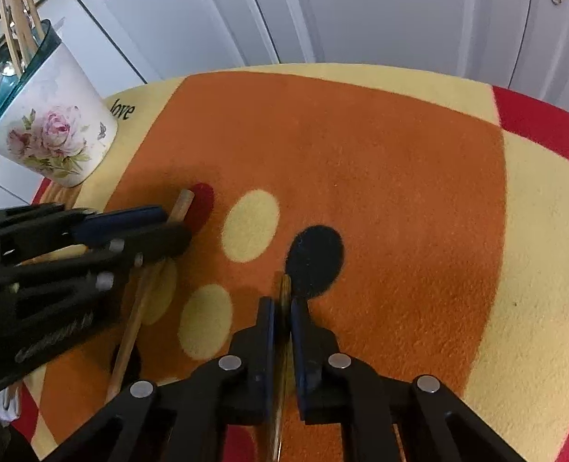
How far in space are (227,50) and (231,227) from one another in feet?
1.76

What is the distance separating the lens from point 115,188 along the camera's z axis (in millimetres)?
199

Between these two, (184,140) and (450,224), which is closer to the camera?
(450,224)

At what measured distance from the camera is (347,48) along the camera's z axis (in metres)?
0.42

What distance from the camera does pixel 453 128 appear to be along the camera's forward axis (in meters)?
0.14

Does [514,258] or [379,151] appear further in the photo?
[379,151]

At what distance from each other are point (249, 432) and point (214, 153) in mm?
165

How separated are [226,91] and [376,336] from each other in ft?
0.66

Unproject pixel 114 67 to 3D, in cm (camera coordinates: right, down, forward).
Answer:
(-45.9, -45.0, 57.9)

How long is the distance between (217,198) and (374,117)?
10.6cm

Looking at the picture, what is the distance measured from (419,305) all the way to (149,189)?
0.18 metres

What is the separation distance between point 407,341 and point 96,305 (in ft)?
0.41

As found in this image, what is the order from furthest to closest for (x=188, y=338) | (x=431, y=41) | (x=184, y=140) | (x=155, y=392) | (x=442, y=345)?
(x=431, y=41)
(x=184, y=140)
(x=188, y=338)
(x=442, y=345)
(x=155, y=392)

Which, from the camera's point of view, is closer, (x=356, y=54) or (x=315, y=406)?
(x=315, y=406)

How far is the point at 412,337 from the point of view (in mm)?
108

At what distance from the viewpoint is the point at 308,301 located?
0.13 m

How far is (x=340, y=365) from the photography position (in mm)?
77

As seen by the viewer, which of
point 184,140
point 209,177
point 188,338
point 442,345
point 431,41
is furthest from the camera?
point 431,41

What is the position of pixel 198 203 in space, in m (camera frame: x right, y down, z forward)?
(-0.052, -0.017, 0.166)

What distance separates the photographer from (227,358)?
7.9cm

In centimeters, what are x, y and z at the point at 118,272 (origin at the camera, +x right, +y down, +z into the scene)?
(-6.8, 1.7, 10.2)

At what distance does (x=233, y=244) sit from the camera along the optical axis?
149 millimetres

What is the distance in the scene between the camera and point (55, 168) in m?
0.19
